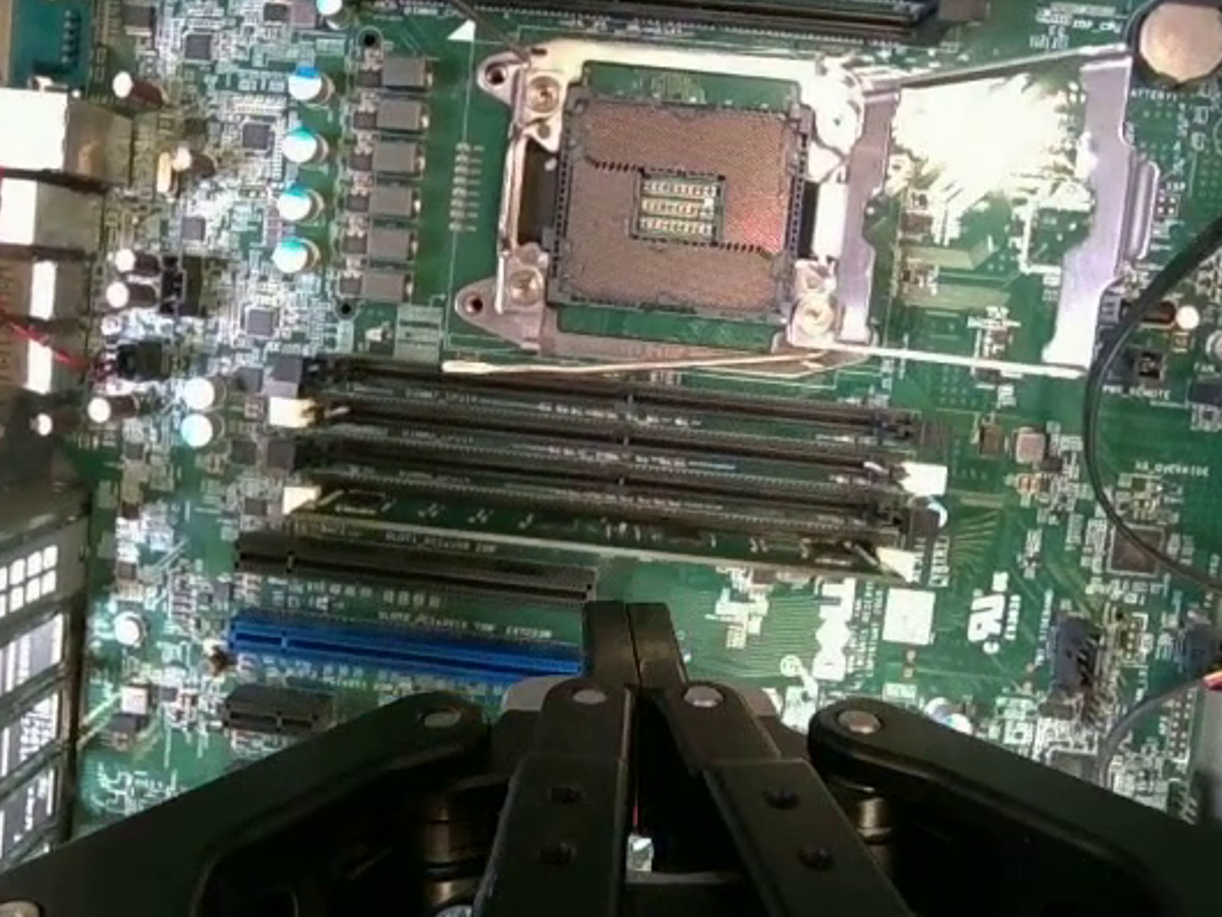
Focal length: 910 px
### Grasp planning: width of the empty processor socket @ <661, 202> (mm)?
~61 mm

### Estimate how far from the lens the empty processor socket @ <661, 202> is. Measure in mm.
~220 mm

